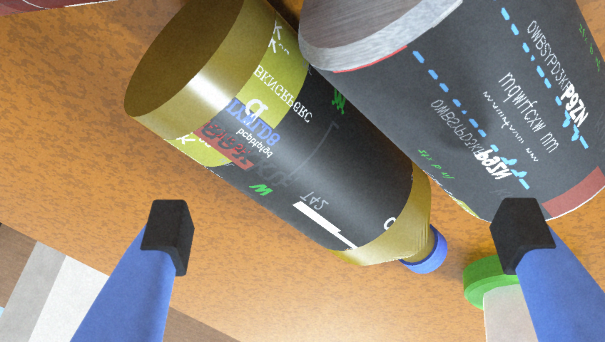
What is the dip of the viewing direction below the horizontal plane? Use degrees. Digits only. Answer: 34
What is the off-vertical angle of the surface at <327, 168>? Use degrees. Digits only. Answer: 48
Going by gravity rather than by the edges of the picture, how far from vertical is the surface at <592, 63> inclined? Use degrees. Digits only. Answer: 18
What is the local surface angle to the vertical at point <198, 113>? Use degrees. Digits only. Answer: 72
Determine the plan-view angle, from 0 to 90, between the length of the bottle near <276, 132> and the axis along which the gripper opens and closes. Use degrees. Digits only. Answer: 52
